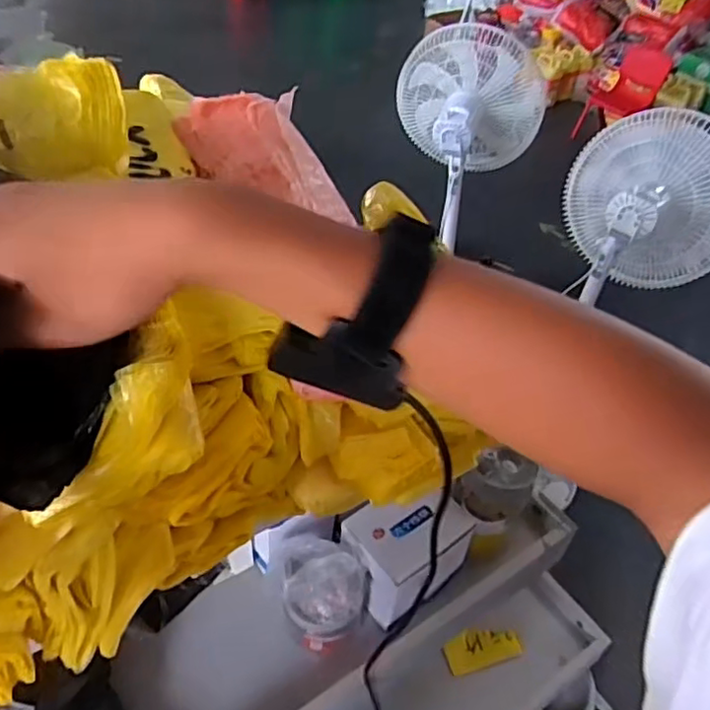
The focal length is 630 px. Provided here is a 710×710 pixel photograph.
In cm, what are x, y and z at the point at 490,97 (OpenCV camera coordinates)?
(40.2, -76.4, 188.0)

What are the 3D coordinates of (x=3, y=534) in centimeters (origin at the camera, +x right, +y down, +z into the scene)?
(-17.7, 9.1, 31.9)

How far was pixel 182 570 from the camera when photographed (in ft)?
1.306

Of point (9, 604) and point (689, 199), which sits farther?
point (689, 199)

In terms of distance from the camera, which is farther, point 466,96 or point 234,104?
point 466,96

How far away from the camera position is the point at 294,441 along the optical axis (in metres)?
0.399

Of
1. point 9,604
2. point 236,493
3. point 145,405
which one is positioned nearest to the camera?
point 145,405

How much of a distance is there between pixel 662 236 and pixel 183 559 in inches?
63.91

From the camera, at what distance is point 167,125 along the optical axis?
514mm

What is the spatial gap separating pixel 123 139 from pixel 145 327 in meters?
0.158

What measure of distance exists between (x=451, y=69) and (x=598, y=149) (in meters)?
0.493

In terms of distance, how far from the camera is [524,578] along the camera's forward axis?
1108 mm

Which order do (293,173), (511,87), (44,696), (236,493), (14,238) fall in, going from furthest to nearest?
(511,87) → (44,696) → (293,173) → (236,493) → (14,238)

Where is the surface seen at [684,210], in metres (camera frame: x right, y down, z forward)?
(0.826, -0.362, 1.588)

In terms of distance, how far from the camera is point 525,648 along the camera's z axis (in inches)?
44.34

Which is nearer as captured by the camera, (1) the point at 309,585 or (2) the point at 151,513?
(2) the point at 151,513

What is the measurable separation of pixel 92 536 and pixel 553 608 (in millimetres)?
997

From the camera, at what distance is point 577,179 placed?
170.8cm

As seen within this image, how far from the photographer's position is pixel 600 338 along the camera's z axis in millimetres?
274

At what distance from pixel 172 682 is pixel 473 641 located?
61.8 centimetres

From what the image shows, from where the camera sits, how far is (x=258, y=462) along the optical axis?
1.292 ft

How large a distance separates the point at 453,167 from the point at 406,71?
0.326 m

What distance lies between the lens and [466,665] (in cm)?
110.5
